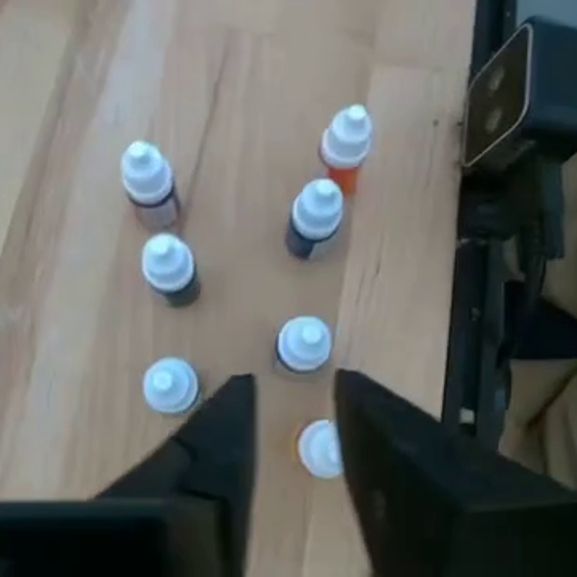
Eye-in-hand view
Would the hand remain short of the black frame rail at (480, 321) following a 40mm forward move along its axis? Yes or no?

Yes.

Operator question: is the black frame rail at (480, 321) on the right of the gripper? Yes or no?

Yes.

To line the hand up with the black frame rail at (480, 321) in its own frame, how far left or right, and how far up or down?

85mm to the right, 26mm down.

